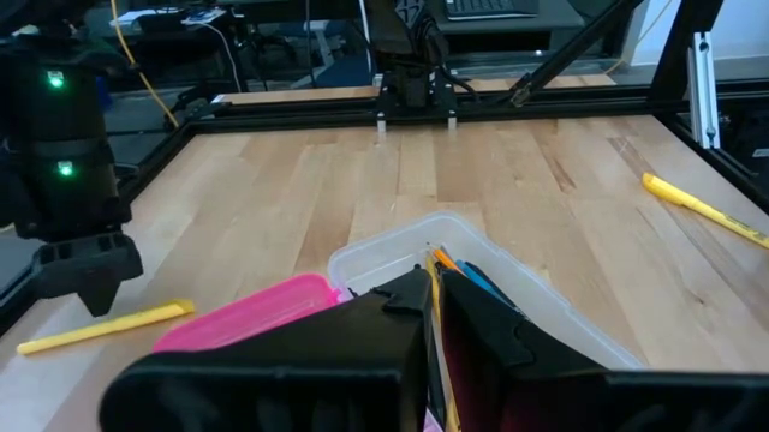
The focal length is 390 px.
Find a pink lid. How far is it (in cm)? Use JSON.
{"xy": [303, 295], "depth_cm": 31.7}
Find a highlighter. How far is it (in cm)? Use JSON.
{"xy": [657, 186], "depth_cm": 42.1}
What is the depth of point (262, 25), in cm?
99.4
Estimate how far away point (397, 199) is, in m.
0.453
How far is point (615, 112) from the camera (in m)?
0.589
